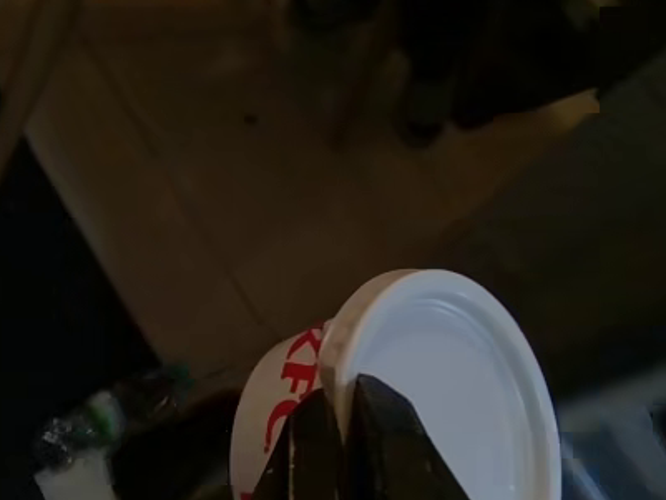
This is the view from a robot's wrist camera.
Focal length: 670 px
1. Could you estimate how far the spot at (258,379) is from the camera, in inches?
Around 6 in.
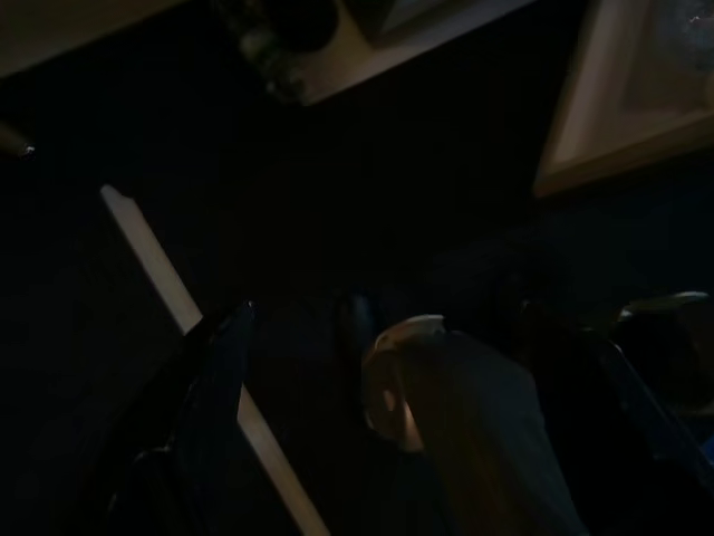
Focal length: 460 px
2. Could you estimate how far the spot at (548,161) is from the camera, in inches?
Around 26 in.
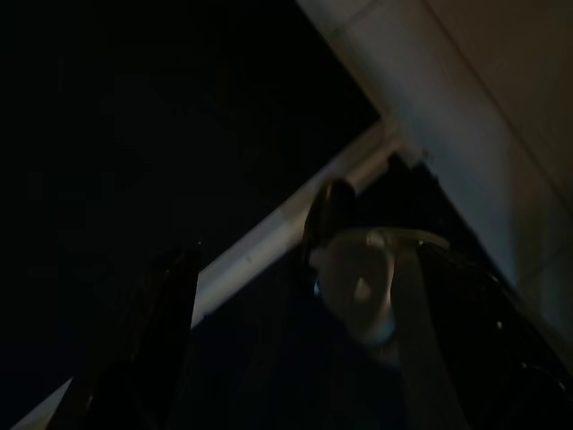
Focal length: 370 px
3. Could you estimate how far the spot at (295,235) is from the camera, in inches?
Around 25 in.
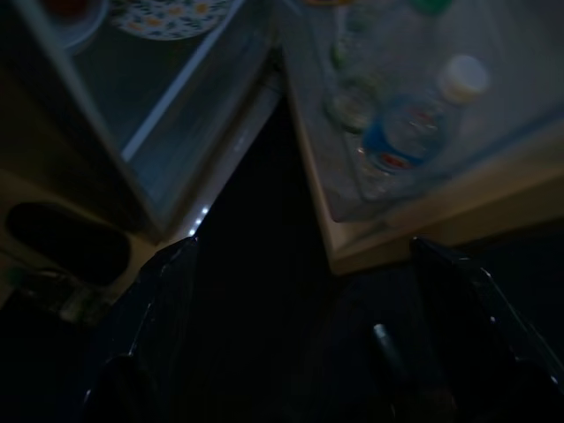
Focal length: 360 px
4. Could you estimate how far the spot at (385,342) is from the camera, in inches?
Around 28 in.
